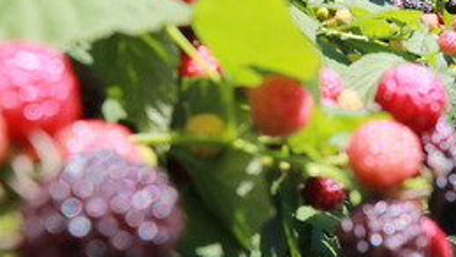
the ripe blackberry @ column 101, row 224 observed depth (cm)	8.4
